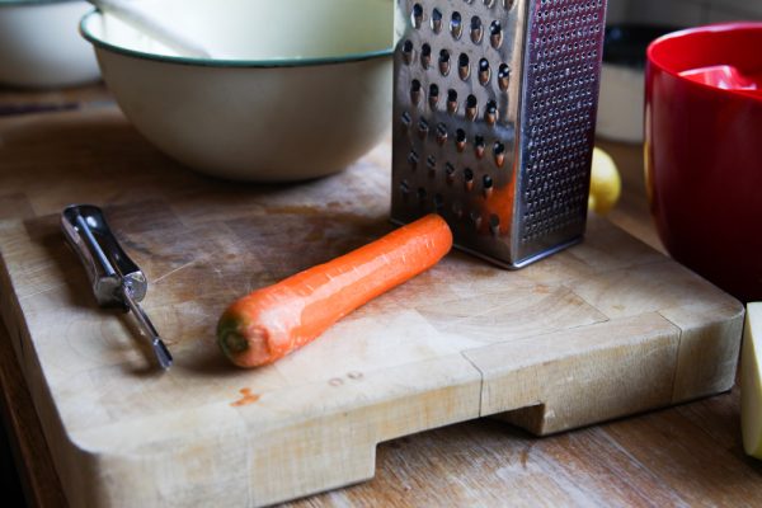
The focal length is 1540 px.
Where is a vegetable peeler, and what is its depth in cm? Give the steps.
Location: (111, 269)
Edge pixels: (71, 205), (169, 366)
Span in the image = √((169 − 71)² + (366 − 205)²) = 188 px
Physical span ≈ 12.3 cm
Depth = focal length × physical span / span in the image = 1540 × 12.3 / 188 = 100.8 cm
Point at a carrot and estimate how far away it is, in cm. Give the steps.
Location: (327, 294)
Edge pixels: (220, 347), (448, 227)
Span in the image = √((448 − 220)² + (347 − 227)²) = 258 px
Physical span ≈ 15.9 cm
Depth = focal length × physical span / span in the image = 1540 × 15.9 / 258 = 94.9 cm
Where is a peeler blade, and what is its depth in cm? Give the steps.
Location: (147, 328)
Edge pixels: (122, 283), (169, 366)
Span in the image = √((169 − 122)² + (366 − 283)²) = 95 px
Physical span ≈ 5.7 cm
Depth = focal length × physical span / span in the image = 1540 × 5.7 / 95 = 92.4 cm
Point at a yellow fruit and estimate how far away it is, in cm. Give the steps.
Location: (603, 183)
Edge pixels: (603, 151), (603, 213)
Span in the image = 213 − 151 = 62 px
Physical span ≈ 4.9 cm
Depth = focal length × physical span / span in the image = 1540 × 4.9 / 62 = 121.7 cm
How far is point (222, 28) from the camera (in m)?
1.280
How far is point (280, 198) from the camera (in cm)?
116.7
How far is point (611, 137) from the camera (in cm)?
141.6
